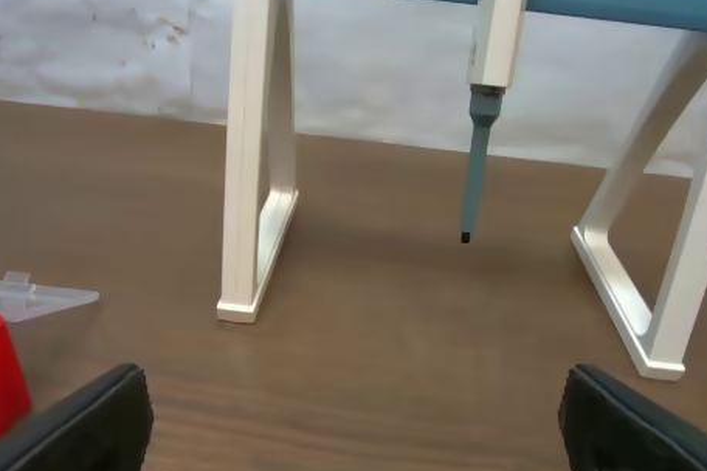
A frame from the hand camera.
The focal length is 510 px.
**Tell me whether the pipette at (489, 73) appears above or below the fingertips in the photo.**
Above

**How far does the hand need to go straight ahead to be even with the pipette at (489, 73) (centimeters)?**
About 19.2 centimeters

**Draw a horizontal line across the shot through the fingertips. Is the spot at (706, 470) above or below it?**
Below

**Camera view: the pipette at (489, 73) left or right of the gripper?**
Right

